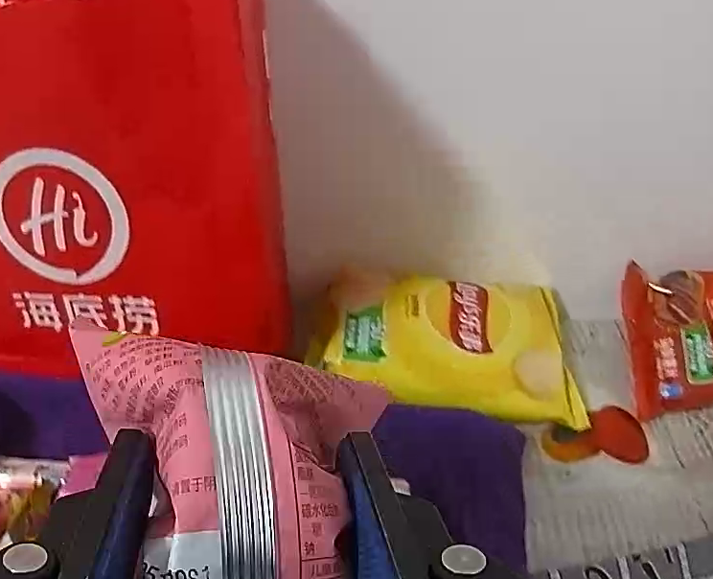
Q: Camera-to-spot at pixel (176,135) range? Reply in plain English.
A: Close to 25.3 centimeters.
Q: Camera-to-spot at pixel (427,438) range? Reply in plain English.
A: Close to 33.4 centimeters.
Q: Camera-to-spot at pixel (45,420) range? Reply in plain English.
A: Close to 34.3 centimeters.
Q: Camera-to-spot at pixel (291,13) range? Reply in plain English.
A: Close to 32.5 centimeters.
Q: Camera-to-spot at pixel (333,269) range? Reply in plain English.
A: Close to 43.8 centimeters.
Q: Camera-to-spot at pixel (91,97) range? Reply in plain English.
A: Close to 23.9 centimeters.
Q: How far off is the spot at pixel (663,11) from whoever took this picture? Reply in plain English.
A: Around 32.9 centimeters.
